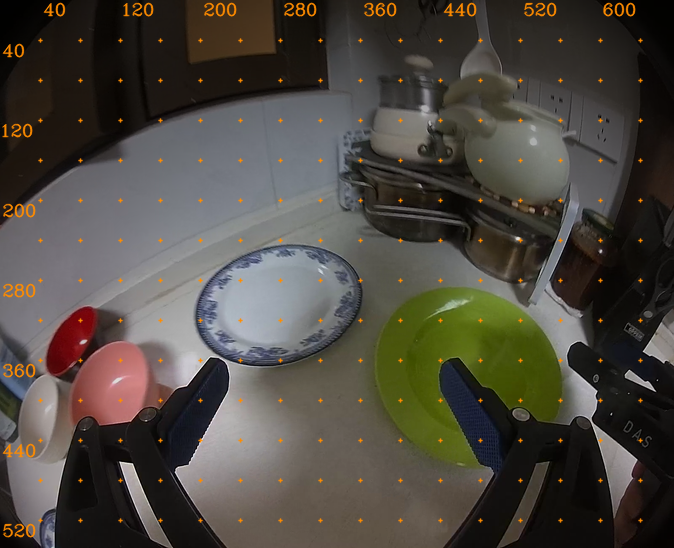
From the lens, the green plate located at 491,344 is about 25 cm away.
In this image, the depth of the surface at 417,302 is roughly 29 cm.
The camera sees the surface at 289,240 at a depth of 44 cm.
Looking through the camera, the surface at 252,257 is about 39 cm away.
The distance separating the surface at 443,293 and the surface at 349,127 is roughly 36 cm.
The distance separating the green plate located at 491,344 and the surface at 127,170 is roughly 51 cm.
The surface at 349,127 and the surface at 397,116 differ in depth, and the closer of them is the surface at 397,116.
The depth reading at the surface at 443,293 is 30 cm.
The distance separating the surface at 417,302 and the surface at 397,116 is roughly 28 cm.
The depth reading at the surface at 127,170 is 23 cm.
